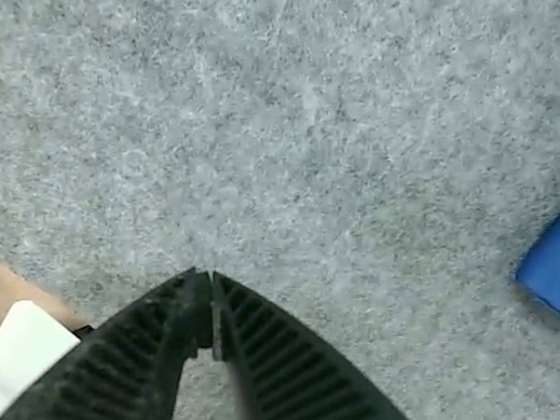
- the point at 339,304 range from camera: 22.7cm
- the point at 505,196 z-depth: 22.0cm
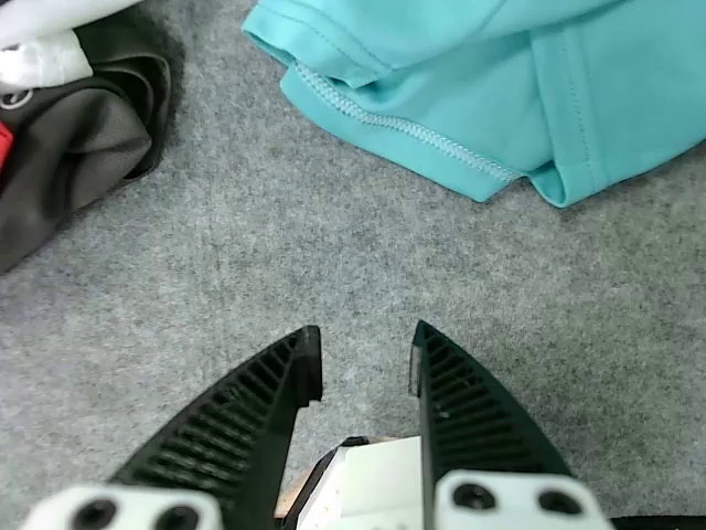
- the point at 351,255 range from camera: 23.5cm
- the dark garment @ 77,133 z-depth: 20.4cm
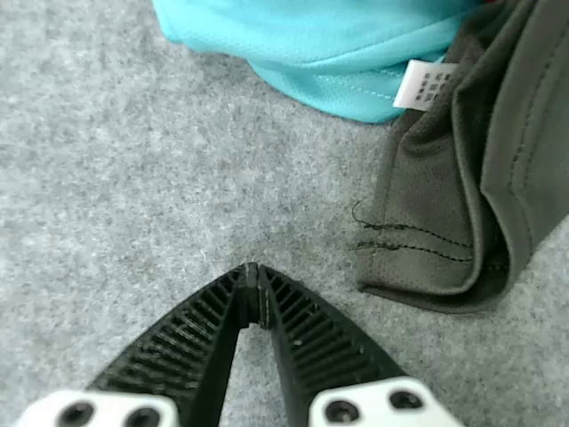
- the point at 209,236 range from camera: 14.7cm
- the dark shirt @ 462,197 z-depth: 13.9cm
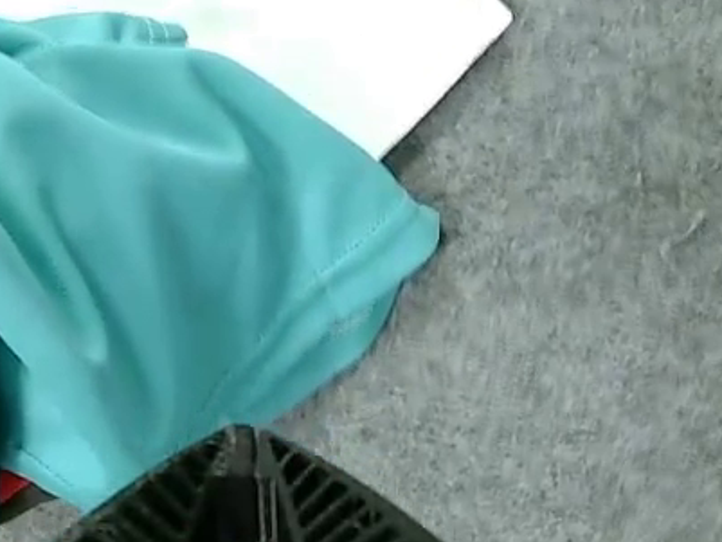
- the folded white shirt @ 290,2 range from camera: 26.2cm
- the point at 344,393 z-depth: 27.8cm
